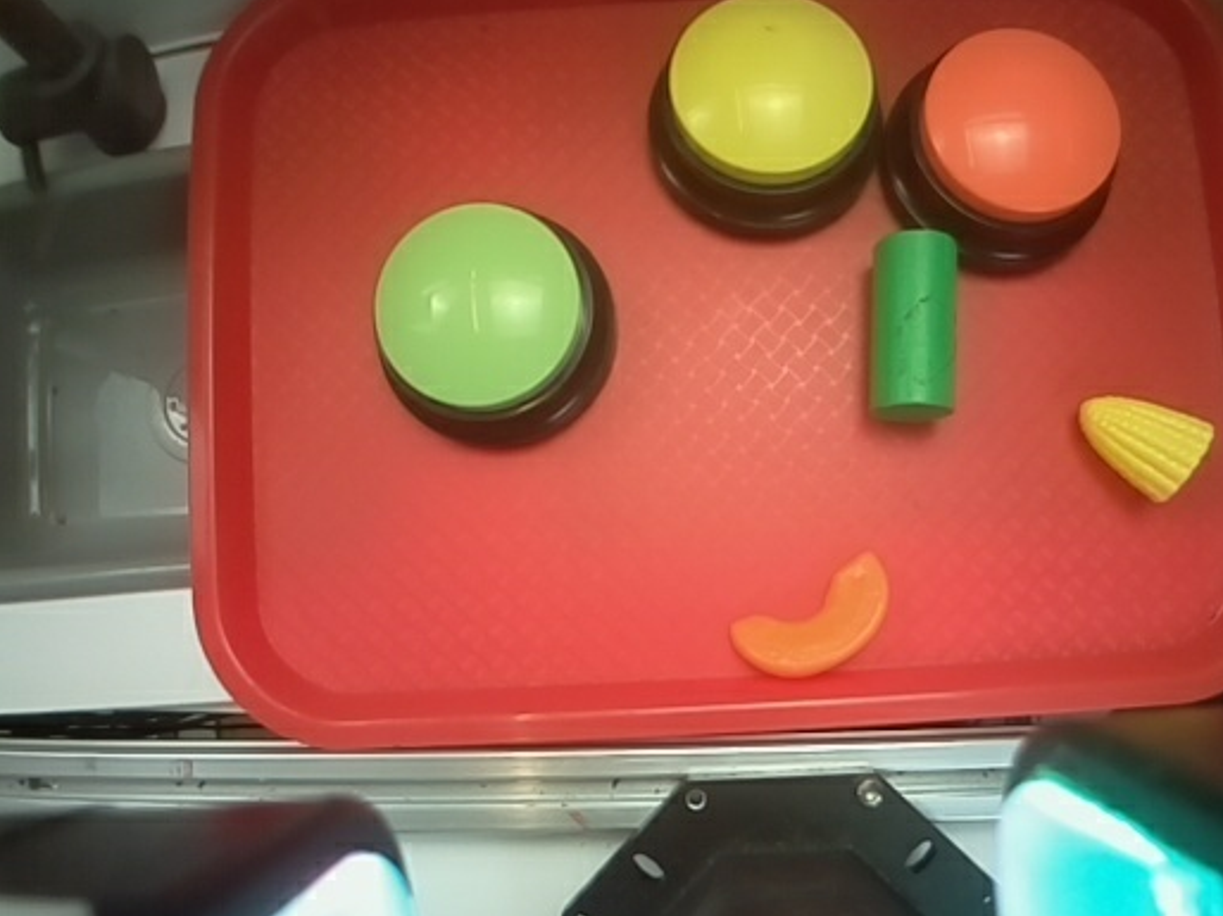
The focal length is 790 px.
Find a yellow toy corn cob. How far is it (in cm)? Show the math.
Location: (1148, 446)
Edge pixels: (1078, 411), (1197, 470)
Span in pixels = √((1197 - 1078)² + (470 - 411)²) = 133 px
Actual span ≈ 4.5 cm
Distance from the camera = focal length · actual span / span in pixels = 790 · 4.5 / 133 = 26.7 cm
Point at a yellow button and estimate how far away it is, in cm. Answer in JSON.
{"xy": [772, 93], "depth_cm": 26.3}
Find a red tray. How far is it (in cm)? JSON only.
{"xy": [662, 486], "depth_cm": 29.1}
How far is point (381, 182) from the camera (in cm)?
29.5
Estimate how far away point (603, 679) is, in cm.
28.9
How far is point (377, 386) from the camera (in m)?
0.292
